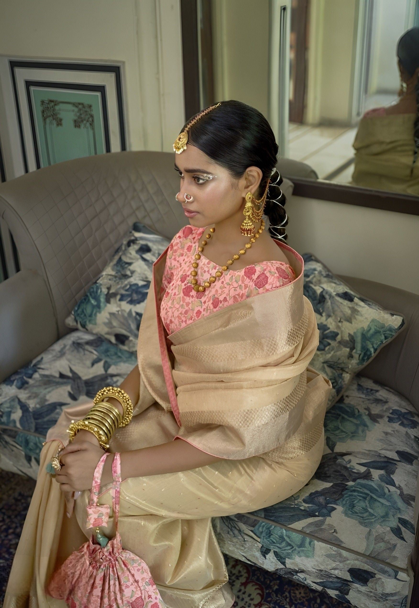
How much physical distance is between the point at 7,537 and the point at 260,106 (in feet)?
5.85

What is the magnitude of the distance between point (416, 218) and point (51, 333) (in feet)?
4.56

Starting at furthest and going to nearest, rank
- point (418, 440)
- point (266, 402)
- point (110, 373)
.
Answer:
point (110, 373)
point (418, 440)
point (266, 402)

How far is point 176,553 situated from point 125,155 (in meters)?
1.56

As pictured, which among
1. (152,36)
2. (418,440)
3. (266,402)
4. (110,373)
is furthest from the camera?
(152,36)

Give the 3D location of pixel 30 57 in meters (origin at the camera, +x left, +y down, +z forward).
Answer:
(0.87, -1.19, 2.72)

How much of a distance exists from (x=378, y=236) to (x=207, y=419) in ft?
3.93

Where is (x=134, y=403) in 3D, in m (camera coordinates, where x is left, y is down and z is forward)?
(0.20, 0.27, 1.50)

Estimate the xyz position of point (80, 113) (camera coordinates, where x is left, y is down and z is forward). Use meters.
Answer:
(0.62, -0.92, 2.71)

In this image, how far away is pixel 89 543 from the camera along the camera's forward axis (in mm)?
1276

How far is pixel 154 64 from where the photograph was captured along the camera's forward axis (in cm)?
243

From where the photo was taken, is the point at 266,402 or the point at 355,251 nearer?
the point at 266,402

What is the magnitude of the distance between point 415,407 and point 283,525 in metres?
0.65

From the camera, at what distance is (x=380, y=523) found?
1.34 metres

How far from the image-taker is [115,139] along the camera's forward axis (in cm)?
267

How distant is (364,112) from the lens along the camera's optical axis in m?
1.97

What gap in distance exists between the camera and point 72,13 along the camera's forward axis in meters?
2.53

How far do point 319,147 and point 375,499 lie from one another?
1295 millimetres

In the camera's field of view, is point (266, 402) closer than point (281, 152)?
Yes

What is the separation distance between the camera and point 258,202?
1312mm

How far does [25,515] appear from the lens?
185 cm

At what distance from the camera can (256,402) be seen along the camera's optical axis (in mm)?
1209
